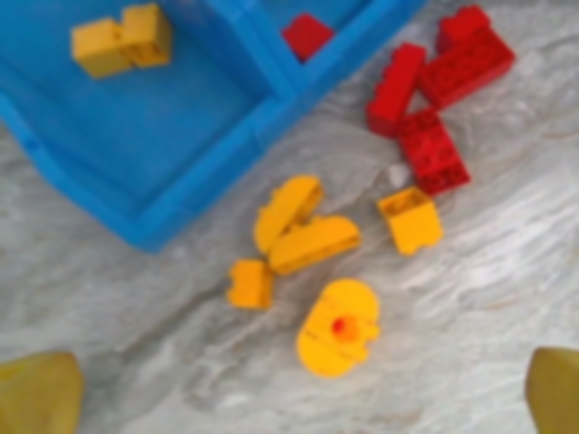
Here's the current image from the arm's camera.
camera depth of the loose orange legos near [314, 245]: 29.9 centimetres
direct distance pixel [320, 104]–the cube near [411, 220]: 12.8 centimetres
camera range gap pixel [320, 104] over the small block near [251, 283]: 6.3 centimetres
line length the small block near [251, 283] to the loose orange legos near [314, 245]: 4.9 centimetres
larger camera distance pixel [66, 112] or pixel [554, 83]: pixel [66, 112]
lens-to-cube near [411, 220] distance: 29.6 centimetres
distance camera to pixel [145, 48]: 38.0 centimetres
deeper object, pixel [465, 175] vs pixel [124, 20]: pixel [124, 20]
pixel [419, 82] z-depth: 33.4 centimetres
